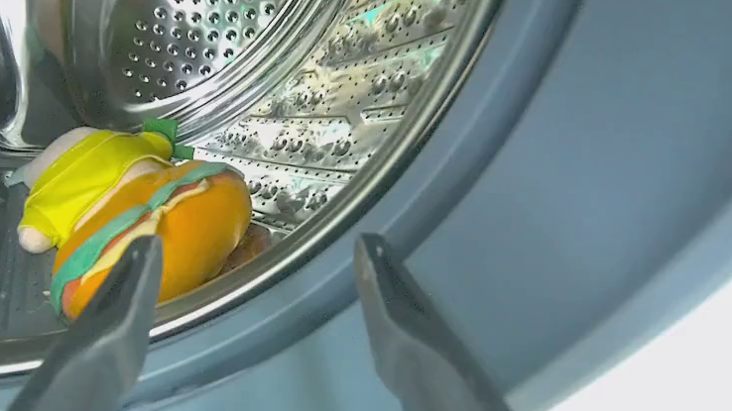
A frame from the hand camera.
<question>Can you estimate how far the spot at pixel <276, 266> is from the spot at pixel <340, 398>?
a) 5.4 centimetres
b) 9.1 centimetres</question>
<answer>a</answer>
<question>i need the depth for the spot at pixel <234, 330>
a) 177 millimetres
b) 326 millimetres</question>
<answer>a</answer>
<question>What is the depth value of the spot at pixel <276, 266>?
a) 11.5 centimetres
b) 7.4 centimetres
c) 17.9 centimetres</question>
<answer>c</answer>
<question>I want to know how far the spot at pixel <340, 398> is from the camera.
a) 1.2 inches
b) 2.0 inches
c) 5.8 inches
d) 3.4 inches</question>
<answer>c</answer>
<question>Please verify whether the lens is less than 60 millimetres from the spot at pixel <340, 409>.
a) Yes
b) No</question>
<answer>b</answer>
